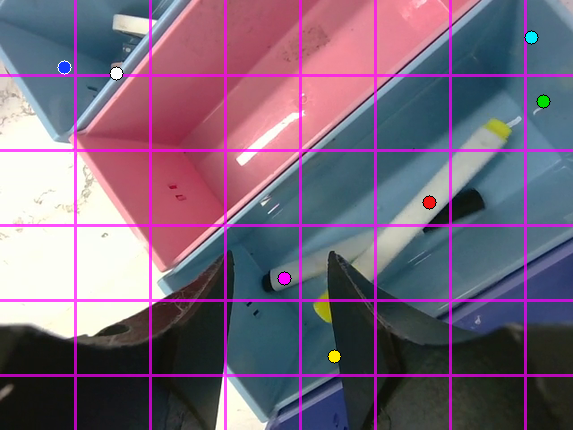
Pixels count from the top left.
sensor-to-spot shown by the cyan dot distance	0.116 m
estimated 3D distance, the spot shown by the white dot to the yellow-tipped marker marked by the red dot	0.150 m
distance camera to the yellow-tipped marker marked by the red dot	0.169 m
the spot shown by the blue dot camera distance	0.180 m
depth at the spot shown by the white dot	0.142 m
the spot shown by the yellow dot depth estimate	0.147 m
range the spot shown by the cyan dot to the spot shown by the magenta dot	0.152 m
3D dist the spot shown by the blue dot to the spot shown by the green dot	0.225 m
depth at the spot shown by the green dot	0.140 m
